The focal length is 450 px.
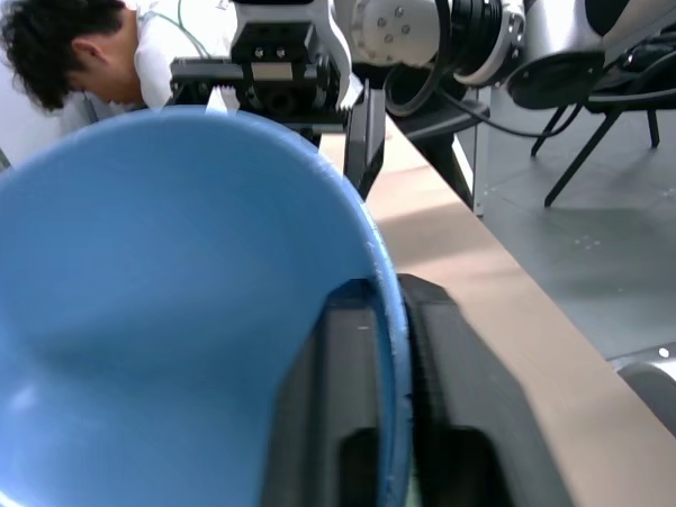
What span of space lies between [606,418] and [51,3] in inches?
42.97

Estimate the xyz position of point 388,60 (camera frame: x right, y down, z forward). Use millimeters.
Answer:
(33, -127, 293)

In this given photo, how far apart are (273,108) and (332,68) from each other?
0.032m

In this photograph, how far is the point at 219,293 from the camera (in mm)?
124

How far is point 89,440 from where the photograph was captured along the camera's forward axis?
0.411ft

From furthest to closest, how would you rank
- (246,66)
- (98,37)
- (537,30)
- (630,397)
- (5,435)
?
(98,37)
(537,30)
(630,397)
(246,66)
(5,435)

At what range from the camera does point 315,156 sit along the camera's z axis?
0.085 meters

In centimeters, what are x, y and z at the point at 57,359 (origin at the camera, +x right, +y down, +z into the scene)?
(-8.2, 3.1, 13.0)

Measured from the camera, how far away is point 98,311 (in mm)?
130

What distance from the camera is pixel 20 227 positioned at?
4.56 inches

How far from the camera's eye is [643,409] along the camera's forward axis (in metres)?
0.228

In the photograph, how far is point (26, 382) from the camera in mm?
127

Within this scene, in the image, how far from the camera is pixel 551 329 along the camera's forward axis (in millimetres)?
277

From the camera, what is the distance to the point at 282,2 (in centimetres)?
18.6

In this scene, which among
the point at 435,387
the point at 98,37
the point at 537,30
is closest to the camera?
the point at 435,387

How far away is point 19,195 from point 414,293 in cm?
10.2

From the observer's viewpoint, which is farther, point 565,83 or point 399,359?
point 565,83

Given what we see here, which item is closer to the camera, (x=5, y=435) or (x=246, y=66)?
(x=5, y=435)

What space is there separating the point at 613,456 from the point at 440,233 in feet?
0.663

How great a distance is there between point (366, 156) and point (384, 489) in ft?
0.469

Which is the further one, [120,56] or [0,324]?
[120,56]

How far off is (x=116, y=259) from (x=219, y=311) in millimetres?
33

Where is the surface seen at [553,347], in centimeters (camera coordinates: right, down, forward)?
(13.0, 5.7, 26.7)
